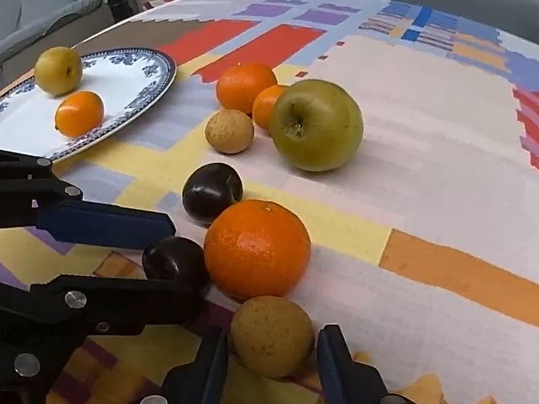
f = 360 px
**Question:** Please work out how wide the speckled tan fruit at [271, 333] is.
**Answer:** ~2.7 centimetres.

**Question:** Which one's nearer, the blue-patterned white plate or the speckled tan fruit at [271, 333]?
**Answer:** The speckled tan fruit.

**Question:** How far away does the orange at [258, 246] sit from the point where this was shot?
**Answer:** ~12.4 centimetres.

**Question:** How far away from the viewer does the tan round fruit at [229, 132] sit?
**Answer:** ~19.4 centimetres.

